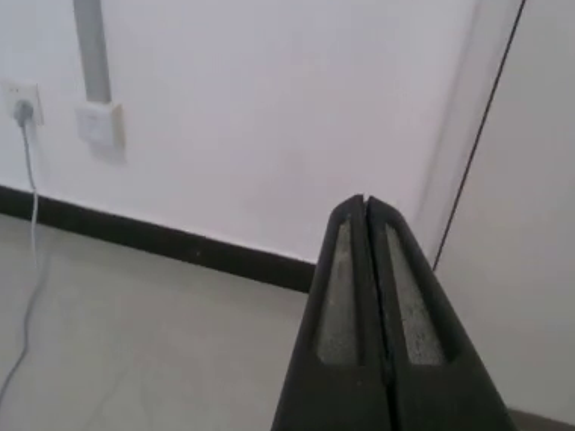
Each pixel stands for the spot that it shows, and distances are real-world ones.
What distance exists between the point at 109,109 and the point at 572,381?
709 millimetres

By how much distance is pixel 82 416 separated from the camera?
663 mm

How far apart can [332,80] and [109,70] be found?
1.065 ft

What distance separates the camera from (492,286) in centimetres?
47.8

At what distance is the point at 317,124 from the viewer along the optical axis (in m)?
0.693

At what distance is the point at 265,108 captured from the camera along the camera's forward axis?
2.301 ft

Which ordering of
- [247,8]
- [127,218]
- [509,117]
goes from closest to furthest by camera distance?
[509,117]
[247,8]
[127,218]

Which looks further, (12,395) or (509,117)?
(12,395)

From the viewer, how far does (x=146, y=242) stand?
864mm

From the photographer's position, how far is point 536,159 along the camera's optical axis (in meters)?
0.398

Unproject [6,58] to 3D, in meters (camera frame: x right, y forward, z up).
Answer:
(-0.415, 0.770, 0.234)

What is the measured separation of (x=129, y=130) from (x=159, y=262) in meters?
0.227

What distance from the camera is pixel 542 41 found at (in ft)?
1.151

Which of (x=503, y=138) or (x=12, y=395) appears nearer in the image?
(x=503, y=138)

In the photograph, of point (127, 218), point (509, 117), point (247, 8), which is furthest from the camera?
point (127, 218)

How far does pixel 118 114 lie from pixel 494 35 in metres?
0.570

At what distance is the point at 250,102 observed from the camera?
704 millimetres

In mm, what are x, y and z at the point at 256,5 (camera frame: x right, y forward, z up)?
(-38, 639, 268)

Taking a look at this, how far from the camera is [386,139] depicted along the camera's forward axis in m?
0.677

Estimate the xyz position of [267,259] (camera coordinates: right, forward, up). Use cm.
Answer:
(-3.2, 81.5, -7.2)

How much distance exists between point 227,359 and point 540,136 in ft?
1.740

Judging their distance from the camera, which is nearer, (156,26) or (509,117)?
(509,117)

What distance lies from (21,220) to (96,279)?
0.206 metres
